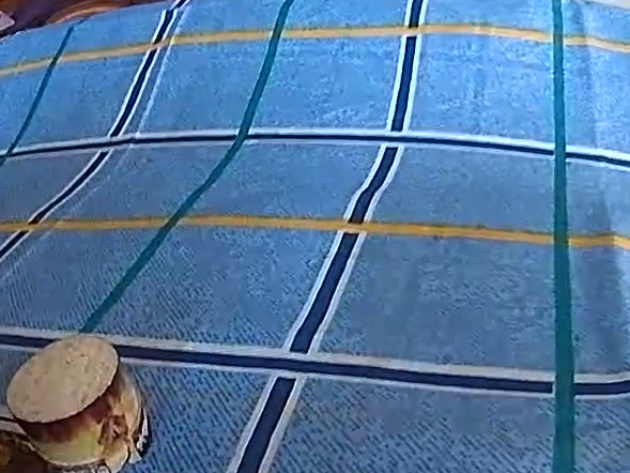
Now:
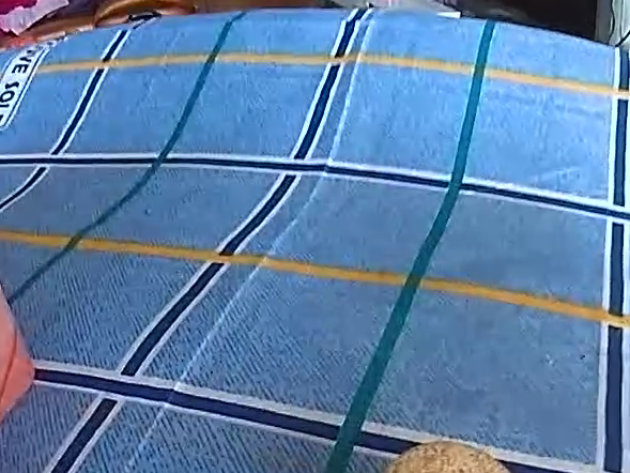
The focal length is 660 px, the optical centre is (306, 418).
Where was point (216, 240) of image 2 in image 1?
[29, 213]
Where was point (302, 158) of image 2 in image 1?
[115, 136]
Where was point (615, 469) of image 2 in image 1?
[302, 349]
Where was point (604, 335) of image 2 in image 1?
[337, 241]
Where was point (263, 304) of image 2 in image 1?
[46, 256]
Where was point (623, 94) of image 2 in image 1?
[411, 32]
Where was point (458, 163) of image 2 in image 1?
[246, 117]
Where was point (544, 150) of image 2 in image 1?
[330, 93]
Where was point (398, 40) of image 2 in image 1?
[207, 19]
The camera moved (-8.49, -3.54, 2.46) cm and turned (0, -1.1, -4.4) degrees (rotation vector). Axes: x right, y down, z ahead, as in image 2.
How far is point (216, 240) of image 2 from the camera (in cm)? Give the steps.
Match in image 1: (29, 213)
Lens distortion: too large to triangulate
Depth ~ 27.4 cm
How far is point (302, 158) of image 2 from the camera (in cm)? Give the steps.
Match in image 1: (115, 136)
Lens distortion: too large to triangulate
Depth ~ 30.9 cm
